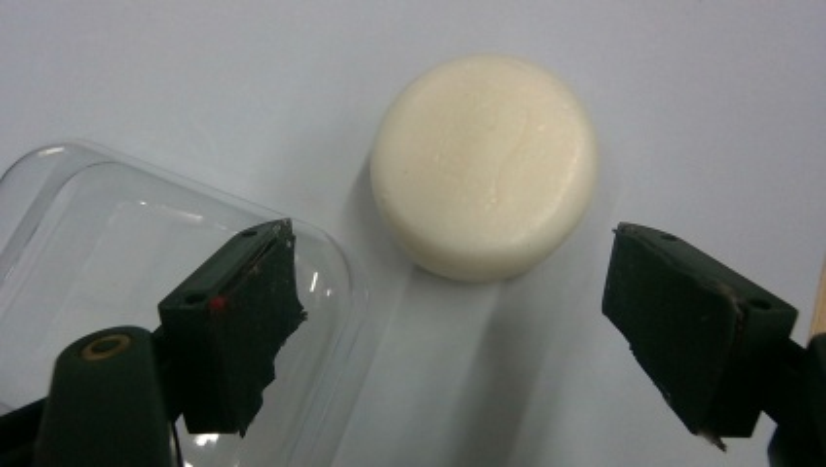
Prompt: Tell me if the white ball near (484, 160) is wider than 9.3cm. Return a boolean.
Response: false

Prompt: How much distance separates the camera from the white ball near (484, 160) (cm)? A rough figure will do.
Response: From the lens, the white ball near (484, 160) is about 12cm away.

